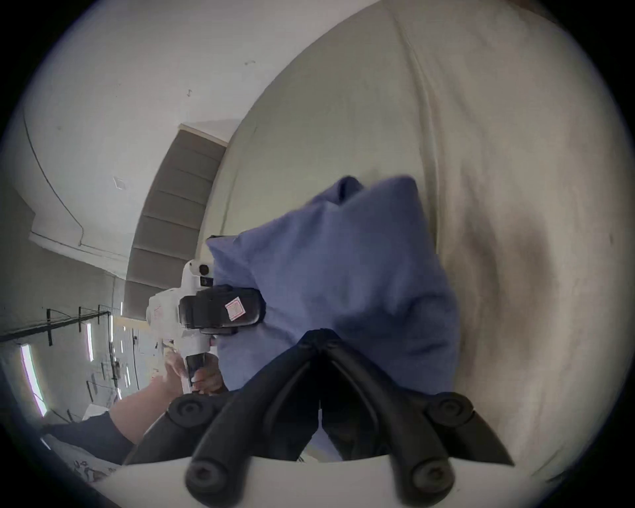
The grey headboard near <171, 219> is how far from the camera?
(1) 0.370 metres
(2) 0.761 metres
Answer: (2)
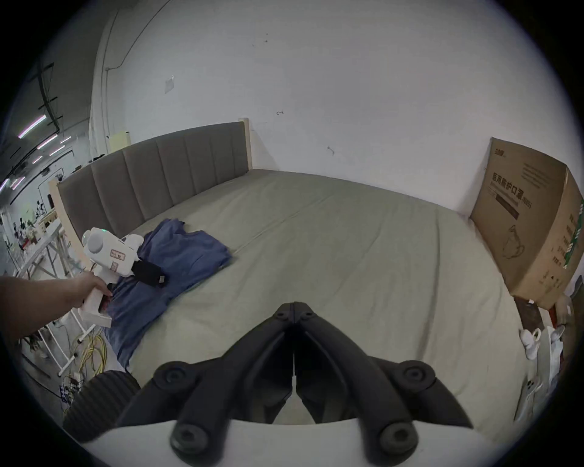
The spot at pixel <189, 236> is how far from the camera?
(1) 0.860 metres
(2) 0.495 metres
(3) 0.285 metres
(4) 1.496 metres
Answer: (2)
